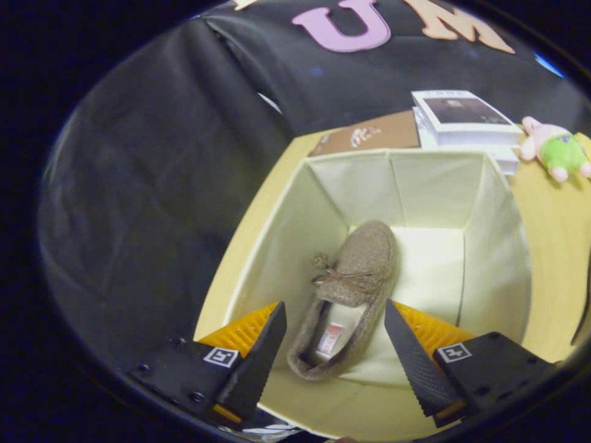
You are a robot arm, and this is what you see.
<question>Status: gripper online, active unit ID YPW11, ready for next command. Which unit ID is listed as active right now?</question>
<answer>The active unit ID is YPW11.</answer>
<question>Need depth of the storage box seen at (x=497, y=246) from the camera. Spell it out.</question>
<answer>Nine centimetres.</answer>
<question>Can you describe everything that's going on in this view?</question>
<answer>A gripper with black and yellow fingers reaches over an open cream-colored fabric bin that holds a single brown slip-on with a bow. The bin sits on a light wood-look surface, with book-like items behind it and a small pink and green plush toy to the right. Dark, shiny material fills the background, with large letter shapes along the top.</answer>
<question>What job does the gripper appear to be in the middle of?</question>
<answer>Picking up or placing a shoe</answer>
